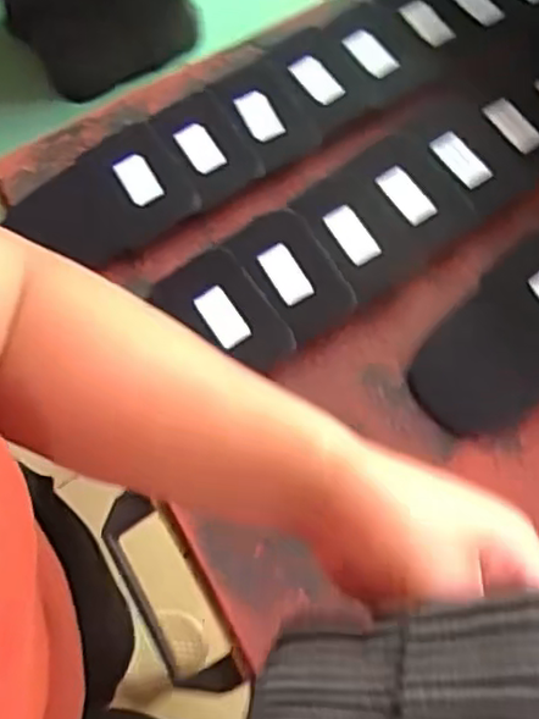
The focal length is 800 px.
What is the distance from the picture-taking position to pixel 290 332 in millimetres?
536

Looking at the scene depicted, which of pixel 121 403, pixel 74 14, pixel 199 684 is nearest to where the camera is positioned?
pixel 121 403

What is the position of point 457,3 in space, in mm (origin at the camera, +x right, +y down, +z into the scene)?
(150, -285, 618)

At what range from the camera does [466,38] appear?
2.029 ft

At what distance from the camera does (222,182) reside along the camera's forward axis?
58.3cm

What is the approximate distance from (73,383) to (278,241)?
233 millimetres

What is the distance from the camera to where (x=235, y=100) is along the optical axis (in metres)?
0.605

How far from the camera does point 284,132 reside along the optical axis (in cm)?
59.6

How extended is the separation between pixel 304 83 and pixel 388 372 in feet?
0.782

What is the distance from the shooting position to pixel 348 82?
0.607 m

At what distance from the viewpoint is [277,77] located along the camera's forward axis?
609 mm

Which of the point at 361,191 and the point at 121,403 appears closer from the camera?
the point at 121,403

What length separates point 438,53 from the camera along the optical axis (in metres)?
0.616

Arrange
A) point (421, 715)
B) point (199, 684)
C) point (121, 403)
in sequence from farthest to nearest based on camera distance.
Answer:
point (199, 684) → point (121, 403) → point (421, 715)

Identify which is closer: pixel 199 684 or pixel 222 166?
pixel 199 684

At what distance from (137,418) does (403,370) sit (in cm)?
22.2

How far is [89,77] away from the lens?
71.1 cm

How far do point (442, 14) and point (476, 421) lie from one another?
33.2 cm

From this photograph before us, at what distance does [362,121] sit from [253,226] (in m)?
0.123

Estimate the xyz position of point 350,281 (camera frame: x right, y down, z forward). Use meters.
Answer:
(0.056, -0.055, 0.551)

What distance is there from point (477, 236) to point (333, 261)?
0.102 metres

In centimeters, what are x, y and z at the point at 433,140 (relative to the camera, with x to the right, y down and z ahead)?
(12.0, -16.1, 57.7)

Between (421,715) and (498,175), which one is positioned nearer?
(421,715)
